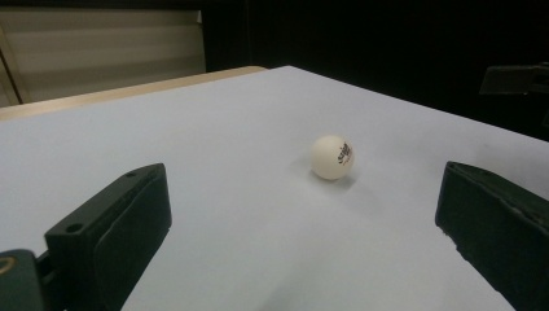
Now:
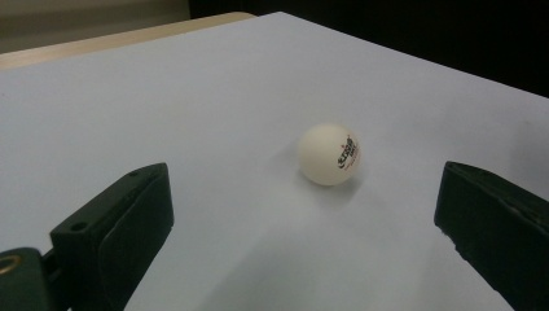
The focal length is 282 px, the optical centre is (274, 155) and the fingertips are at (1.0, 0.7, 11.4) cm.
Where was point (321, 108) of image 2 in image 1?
[324, 133]
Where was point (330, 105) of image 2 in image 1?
[331, 131]
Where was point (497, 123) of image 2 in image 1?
[463, 145]
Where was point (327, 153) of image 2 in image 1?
[329, 153]
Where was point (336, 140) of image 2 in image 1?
[335, 144]
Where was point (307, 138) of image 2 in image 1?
[313, 145]
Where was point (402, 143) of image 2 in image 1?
[388, 156]
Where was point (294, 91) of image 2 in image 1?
[302, 121]
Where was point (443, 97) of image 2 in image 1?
[421, 127]
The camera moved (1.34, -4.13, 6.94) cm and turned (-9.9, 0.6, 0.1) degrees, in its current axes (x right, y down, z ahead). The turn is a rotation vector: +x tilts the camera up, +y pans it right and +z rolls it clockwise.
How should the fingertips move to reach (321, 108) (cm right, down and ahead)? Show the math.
Same point in image 1: (324, 133)
Lens distortion: small
Corrected for the turn = (324, 133) rotated by (9.9, -0.6, -0.1) degrees = (322, 83)
Shift in y = 83 - 108 = -25 px
Pixels from centre = 83 - 155 = -72 px
Depth = (focal length * move down - pixels from centre * move ahead) / shift = (282 * (-4.13) - (-72) * 6.94) / (-25) = (-1164.66 - (-499.68)) / (-25) = -664.98 / (-25) = 26.6 cm
Right of the camera = (x - centre x) * depth / focal length = (321 - 274) * 26.6 / 282 = 4.4 cm
Down from the camera = (y - centre y) * depth / focal length = (108 - 155) * 26.6 / 282 = -4.4 cm
Offset = (right, down, depth) - fingertips = (4.4, -4.4, 26.6) - (1.0, 0.7, 11.4) = (3.4, -5.1, 15.2) cm
Between the fingers? no
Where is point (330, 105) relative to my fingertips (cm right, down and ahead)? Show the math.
Same point in image 1: (331, 131)
Lens distortion: small
Corrected for the turn = (331, 131) rotated by (9.9, -0.6, -0.1) degrees = (330, 81)
Shift in y = 81 - 105 = -24 px
Pixels from centre = 81 - 155 = -74 px
Depth = (focal length * move down - pixels from centre * move ahead) / shift = (282 * (-4.13) - (-74) * 6.94) / (-24) = (-1164.66 - (-513.56)) / (-24) = -651.1 / (-24) = 27.1 cm
Right of the camera = (x - centre x) * depth / focal length = (330 - 274) * 27.1 / 282 = 5.4 cm
Down from the camera = (y - centre y) * depth / focal length = (105 - 155) * 27.1 / 282 = -4.8 cm
Offset = (right, down, depth) - fingertips = (5.4, -4.8, 27.1) - (1.0, 0.7, 11.4) = (4.4, -5.5, 15.7) cm
Between the fingers? no
